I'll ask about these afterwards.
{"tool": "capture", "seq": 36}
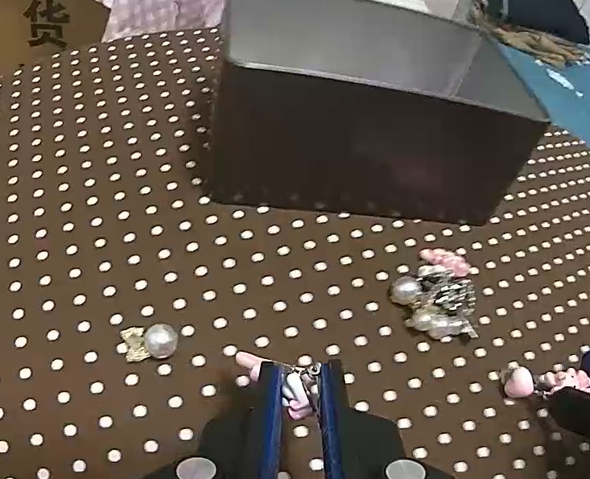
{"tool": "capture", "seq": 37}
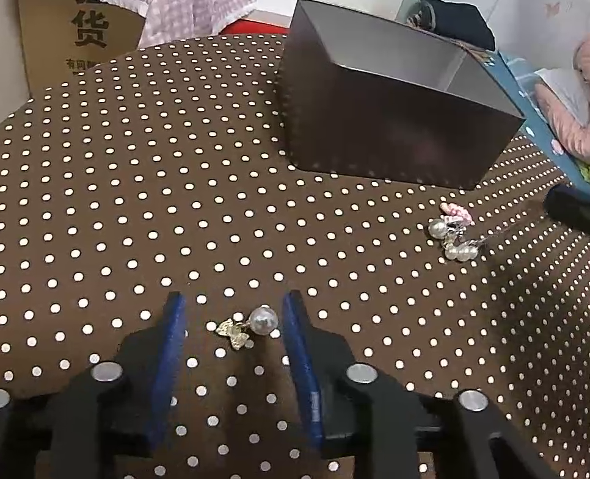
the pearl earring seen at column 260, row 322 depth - 0.148 meters
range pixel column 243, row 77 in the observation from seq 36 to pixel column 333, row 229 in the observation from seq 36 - 0.080 meters
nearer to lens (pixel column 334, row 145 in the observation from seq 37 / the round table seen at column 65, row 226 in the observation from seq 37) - the round table seen at column 65, row 226 in the observation from seq 37
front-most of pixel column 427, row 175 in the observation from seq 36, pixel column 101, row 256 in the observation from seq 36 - pixel column 101, row 256 in the observation from seq 36
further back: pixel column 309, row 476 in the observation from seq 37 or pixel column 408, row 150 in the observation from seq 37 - pixel column 408, row 150 in the observation from seq 37
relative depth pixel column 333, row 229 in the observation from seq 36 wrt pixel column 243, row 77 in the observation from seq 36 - 0.050 meters
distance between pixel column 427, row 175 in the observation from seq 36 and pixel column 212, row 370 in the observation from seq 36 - 0.123 meters
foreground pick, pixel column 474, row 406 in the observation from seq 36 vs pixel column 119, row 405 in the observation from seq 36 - pixel column 119, row 405 in the observation from seq 36
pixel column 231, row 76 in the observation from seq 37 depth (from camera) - 0.250 meters
